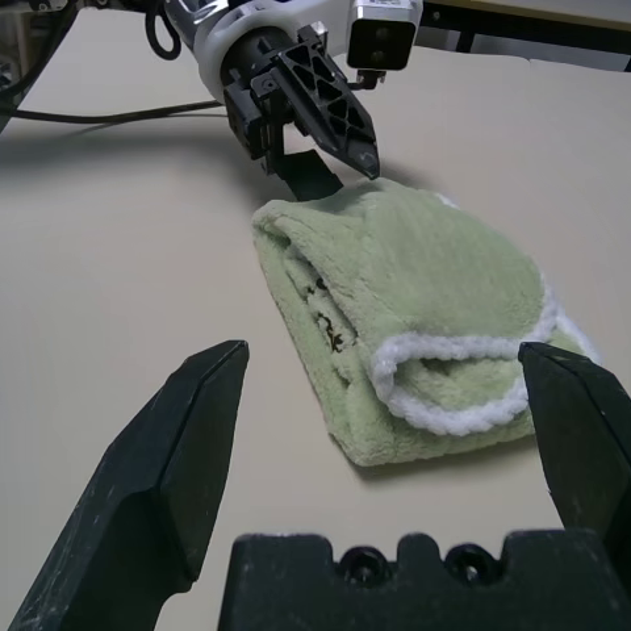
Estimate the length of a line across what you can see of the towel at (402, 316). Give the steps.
Actual span ≈ 12.1 cm
Edges: (302, 359), (533, 262)
Span in the image = √((533 − 302)² + (359 − 262)²) = 251 px
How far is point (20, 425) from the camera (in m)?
0.191
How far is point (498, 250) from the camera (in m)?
0.246
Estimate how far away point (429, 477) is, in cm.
20.6
